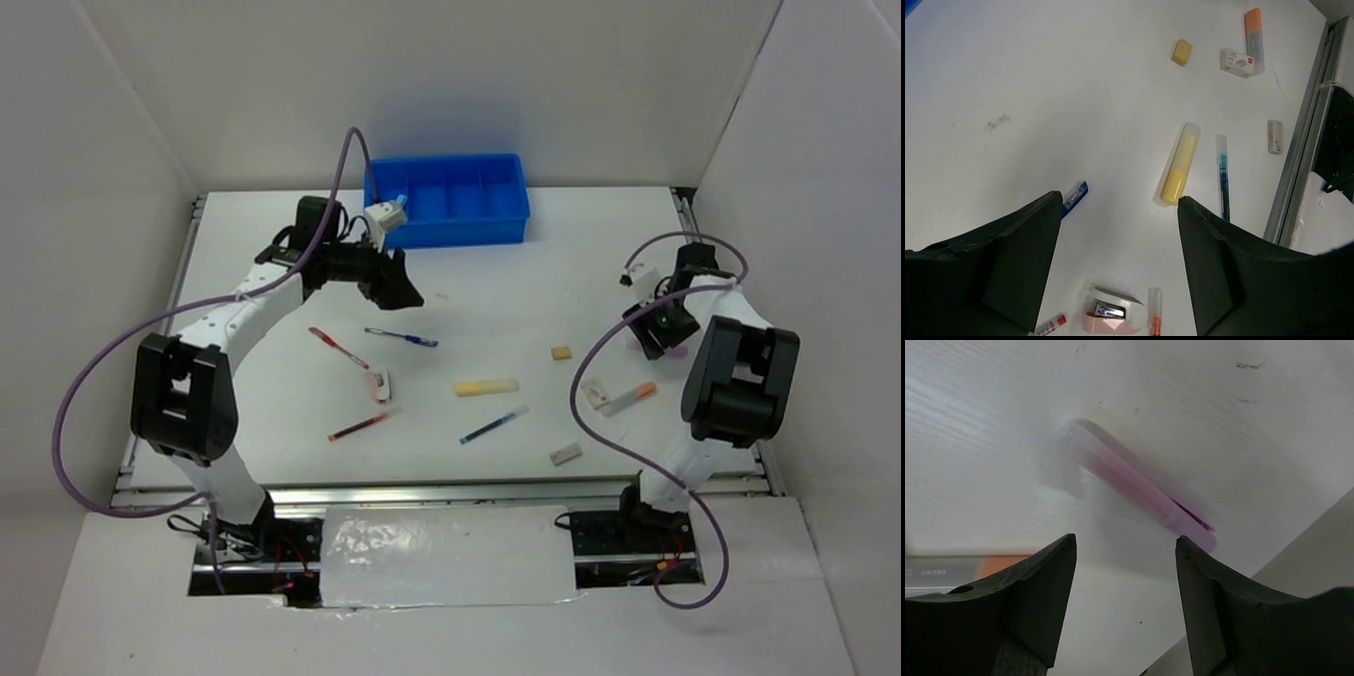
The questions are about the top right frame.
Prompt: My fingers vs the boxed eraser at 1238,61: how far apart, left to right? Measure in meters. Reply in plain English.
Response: Laterally, the boxed eraser at 1238,61 lies away from the gripper tips by 0.174 meters right.

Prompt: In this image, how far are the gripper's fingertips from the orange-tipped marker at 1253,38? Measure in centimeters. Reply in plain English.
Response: The orange-tipped marker at 1253,38 lies roughly 43.8 centimeters from the fingertips.

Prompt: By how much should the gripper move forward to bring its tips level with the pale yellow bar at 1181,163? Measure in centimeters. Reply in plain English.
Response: Along the tool axis, the pale yellow bar at 1181,163 sits beyond the tool tip by 15.2 centimeters.

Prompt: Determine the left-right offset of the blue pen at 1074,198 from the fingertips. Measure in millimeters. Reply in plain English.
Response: The horizontal offset in the image from the tool tip to the blue pen at 1074,198 is 56 millimeters left.

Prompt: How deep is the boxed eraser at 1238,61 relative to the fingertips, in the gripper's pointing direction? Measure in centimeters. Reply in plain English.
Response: Depth-wise, along the approach, the boxed eraser at 1238,61 lies in front of the fingers by 32.2 centimeters.

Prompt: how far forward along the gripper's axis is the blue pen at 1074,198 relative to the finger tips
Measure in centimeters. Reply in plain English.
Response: The forward distance from the fingertips along the approach axis to the blue pen at 1074,198 is 8.9 centimeters.

